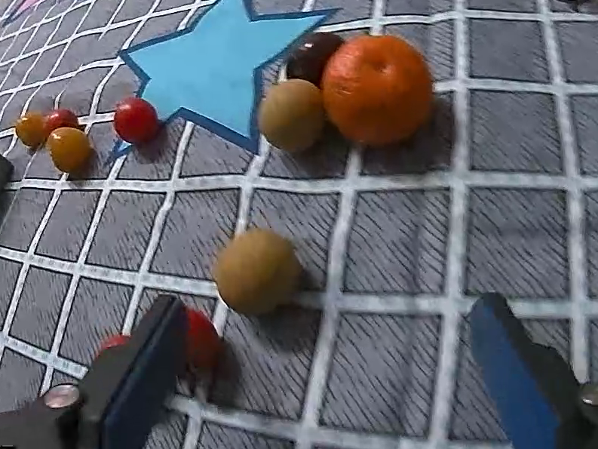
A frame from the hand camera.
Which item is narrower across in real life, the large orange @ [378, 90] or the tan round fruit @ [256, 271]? the tan round fruit
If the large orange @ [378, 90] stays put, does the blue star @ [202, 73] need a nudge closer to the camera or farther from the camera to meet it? closer
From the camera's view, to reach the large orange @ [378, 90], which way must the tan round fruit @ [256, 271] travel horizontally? right
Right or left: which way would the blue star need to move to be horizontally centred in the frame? right
